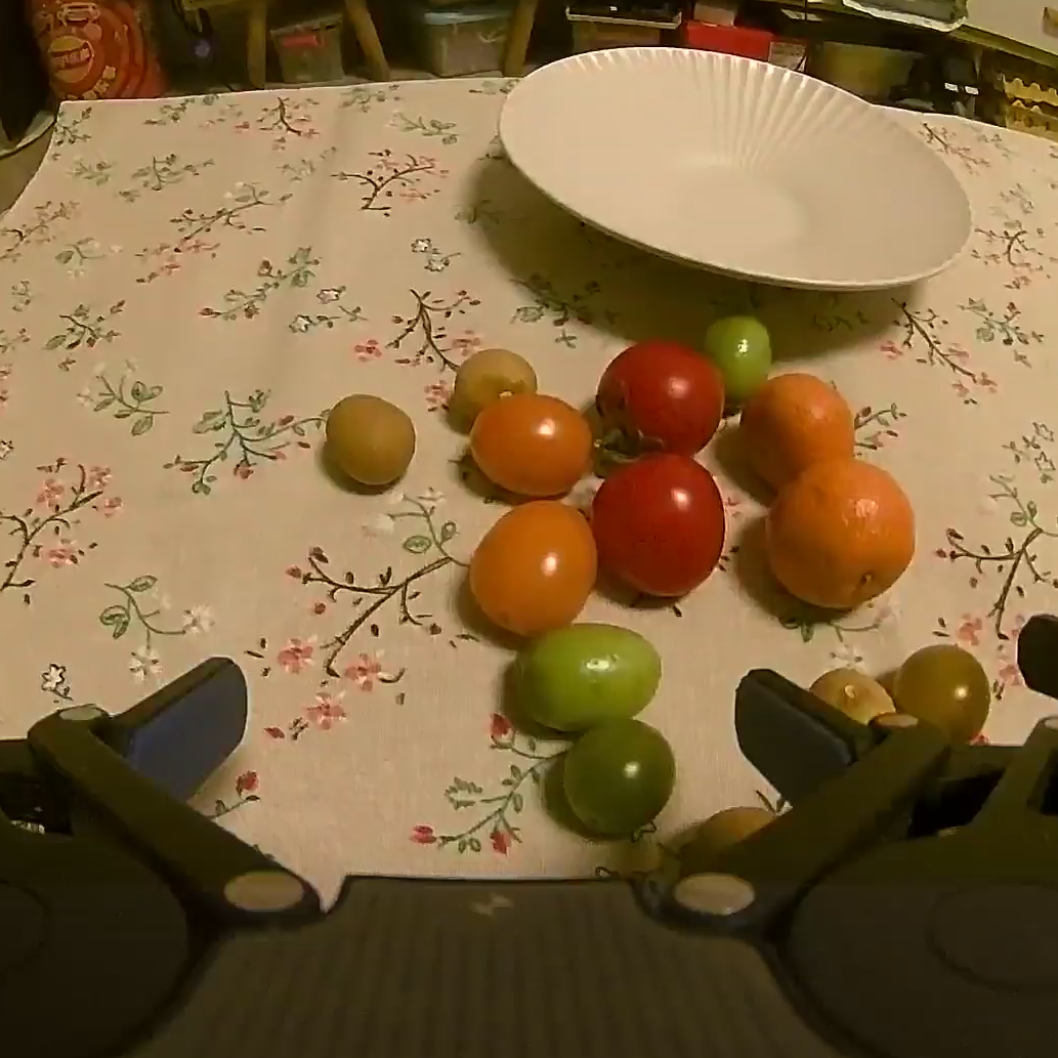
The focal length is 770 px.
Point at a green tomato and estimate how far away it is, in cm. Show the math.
Location: (585, 674)
Edges: (517, 677), (659, 677)
Apparent span = 659 - 517 = 142 px
Actual span ≈ 3.4 cm
Depth = focal length × actual span / apparent span = 770 × 3.4 / 142 = 18.4 cm
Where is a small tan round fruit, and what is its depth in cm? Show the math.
Location: (369, 434)
Edges: (326, 419), (410, 461)
Apparent span = √((410 - 326)² + (461 - 419)²) = 94 px
Actual span ≈ 2.9 cm
Depth = focal length × actual span / apparent span = 770 × 2.9 / 94 = 23.8 cm
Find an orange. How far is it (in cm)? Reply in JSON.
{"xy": [841, 526], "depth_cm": 18.4}
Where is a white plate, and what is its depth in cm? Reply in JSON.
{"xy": [738, 166], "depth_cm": 33.6}
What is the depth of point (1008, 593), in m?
0.20
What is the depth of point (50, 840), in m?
0.06
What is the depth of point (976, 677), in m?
0.16
